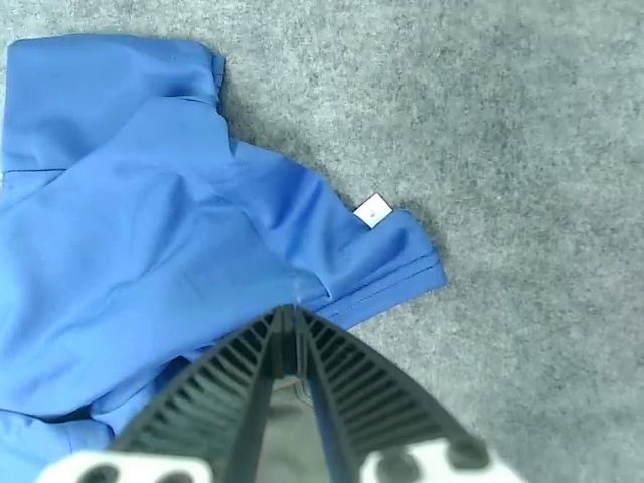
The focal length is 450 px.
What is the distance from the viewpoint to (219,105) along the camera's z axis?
23.9 cm

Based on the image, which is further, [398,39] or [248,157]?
[398,39]

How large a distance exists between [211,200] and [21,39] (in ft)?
0.46

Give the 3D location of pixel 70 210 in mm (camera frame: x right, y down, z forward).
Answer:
(-117, -15, 215)

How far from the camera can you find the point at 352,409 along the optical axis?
9.1cm

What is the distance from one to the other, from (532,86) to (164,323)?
211 mm

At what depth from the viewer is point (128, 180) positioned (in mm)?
214

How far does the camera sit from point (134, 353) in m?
0.19

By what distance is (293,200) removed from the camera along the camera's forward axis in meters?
0.23

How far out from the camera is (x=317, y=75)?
0.772ft

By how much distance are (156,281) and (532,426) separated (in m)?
0.21

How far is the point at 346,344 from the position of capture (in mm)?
111

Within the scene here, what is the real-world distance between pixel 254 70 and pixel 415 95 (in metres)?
0.08

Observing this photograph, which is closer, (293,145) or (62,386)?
(62,386)

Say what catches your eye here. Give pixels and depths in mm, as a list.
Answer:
- blue shirt (130, 221): 215 mm
- small white tag (373, 210): 237 mm

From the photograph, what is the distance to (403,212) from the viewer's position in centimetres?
22.6

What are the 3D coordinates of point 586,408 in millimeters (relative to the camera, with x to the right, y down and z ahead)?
(144, 89, 246)
